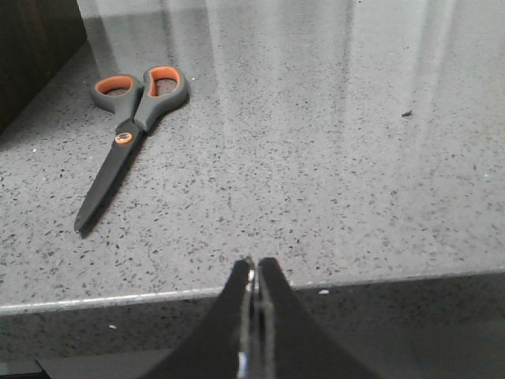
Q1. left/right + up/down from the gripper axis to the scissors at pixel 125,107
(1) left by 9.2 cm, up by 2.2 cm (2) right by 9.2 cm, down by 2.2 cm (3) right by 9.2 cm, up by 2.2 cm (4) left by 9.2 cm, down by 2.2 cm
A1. 1

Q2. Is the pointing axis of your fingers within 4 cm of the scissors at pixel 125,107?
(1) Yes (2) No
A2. 2

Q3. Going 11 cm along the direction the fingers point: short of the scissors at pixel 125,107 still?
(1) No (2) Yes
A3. 2

